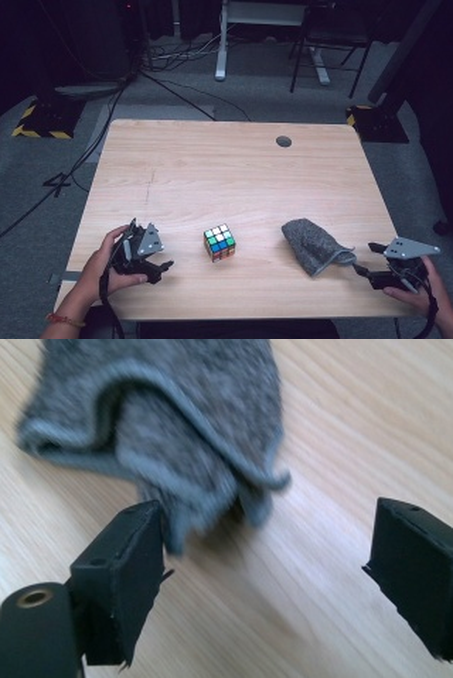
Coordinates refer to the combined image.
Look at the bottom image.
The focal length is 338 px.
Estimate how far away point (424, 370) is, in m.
0.220
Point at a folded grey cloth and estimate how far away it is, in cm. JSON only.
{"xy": [162, 412], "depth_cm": 12.3}
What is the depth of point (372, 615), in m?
0.140
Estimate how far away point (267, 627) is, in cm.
13.2
